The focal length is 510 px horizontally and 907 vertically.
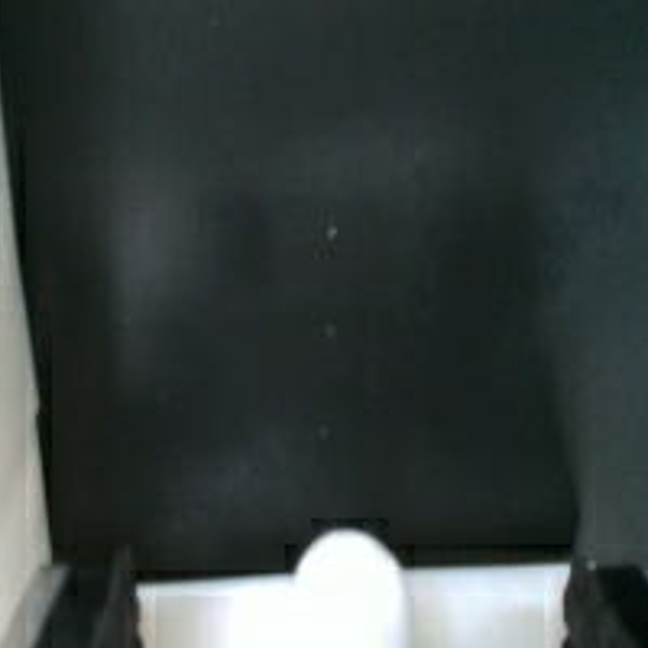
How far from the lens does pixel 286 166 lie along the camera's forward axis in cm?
8.6

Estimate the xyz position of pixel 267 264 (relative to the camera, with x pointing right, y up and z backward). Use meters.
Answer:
(-0.010, 0.006, -0.090)

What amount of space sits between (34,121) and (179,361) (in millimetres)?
32

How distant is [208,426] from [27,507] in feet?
0.100

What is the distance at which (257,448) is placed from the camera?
0.099 m

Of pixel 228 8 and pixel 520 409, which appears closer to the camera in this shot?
pixel 228 8

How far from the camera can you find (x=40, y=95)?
8.0 centimetres

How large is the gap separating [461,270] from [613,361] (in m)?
0.034

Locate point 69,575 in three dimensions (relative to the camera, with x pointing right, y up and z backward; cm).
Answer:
(-3.8, -2.1, -7.6)

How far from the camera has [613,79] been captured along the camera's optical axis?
8.8 centimetres

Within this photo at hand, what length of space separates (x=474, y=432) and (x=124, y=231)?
6.9 centimetres

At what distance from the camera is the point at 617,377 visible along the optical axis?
10.3cm

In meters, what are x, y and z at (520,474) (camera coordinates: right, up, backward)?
(0.040, -0.017, -0.106)

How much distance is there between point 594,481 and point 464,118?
0.054m

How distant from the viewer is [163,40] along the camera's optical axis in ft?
0.262

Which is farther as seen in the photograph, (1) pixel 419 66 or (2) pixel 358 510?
(2) pixel 358 510

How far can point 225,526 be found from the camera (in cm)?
10.3

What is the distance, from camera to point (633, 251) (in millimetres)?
96

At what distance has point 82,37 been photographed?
3.10 inches

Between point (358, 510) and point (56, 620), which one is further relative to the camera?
point (358, 510)

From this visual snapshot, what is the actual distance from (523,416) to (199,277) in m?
0.065
